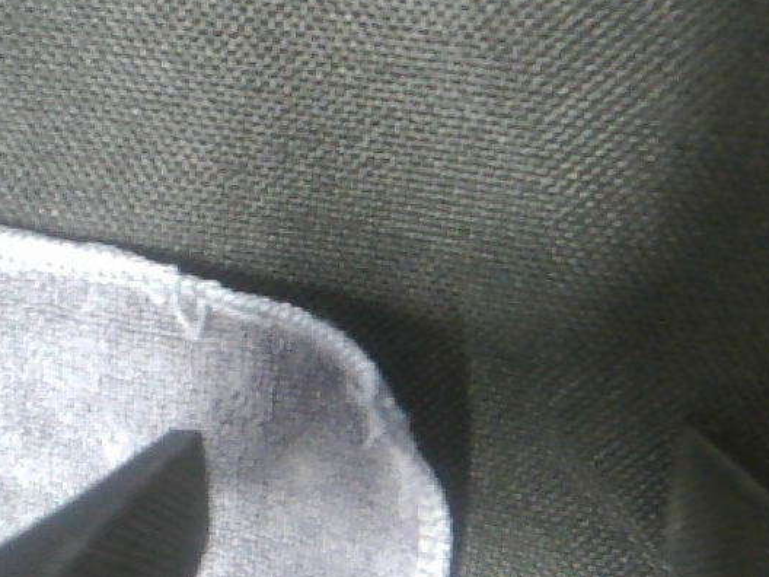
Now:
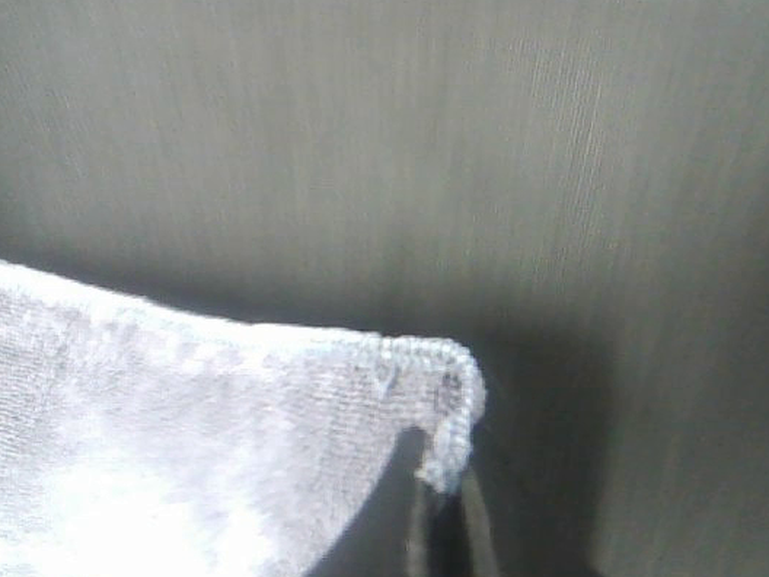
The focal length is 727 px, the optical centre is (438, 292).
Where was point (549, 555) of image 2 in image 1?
on the gripper
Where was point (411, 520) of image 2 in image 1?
on the gripper
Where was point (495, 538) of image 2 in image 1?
on the gripper
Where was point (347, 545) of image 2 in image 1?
on the gripper
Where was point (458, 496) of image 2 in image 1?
on the gripper
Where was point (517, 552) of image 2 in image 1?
on the gripper
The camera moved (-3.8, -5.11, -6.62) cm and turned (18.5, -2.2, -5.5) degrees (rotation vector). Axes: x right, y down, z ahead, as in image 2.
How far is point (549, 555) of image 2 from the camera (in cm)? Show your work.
Match in image 1: it moves with the camera, so can't triangulate
Estimated depth ≈ 8.0 cm
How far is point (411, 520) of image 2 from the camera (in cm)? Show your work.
Match in image 1: it moves with the camera, so can't triangulate
Estimated depth ≈ 8.7 cm
